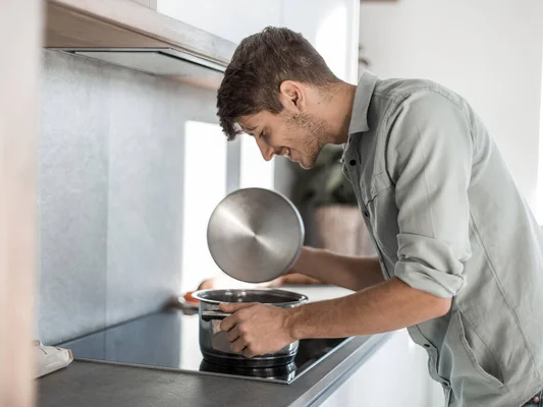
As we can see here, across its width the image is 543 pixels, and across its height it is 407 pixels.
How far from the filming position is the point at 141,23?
121 cm

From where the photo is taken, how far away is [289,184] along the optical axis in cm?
310

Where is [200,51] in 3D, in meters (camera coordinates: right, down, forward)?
(-0.13, -0.29, 1.43)

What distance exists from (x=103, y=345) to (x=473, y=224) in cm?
84

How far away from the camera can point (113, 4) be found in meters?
1.13

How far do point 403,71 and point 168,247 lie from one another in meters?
1.54

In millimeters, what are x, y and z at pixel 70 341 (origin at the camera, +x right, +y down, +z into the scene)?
(-447, 307, 1676)

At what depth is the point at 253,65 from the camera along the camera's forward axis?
4.26ft

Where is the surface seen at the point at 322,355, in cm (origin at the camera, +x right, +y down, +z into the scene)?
(11, 32, 158)

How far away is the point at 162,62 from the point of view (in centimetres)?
166

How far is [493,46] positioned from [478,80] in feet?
0.50

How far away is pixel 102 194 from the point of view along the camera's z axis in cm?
180

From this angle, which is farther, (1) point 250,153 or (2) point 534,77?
(2) point 534,77

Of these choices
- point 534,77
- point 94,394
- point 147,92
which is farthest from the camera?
point 534,77

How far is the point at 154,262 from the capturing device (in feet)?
6.75

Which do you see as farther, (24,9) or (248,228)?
(248,228)

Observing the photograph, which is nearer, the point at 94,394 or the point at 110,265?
the point at 94,394

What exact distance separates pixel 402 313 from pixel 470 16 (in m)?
2.27

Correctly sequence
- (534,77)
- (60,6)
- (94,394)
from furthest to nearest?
1. (534,77)
2. (94,394)
3. (60,6)

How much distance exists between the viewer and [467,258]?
3.85 ft

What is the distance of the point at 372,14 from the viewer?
127 inches

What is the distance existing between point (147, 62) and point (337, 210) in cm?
132

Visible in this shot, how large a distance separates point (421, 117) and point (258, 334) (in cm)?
47
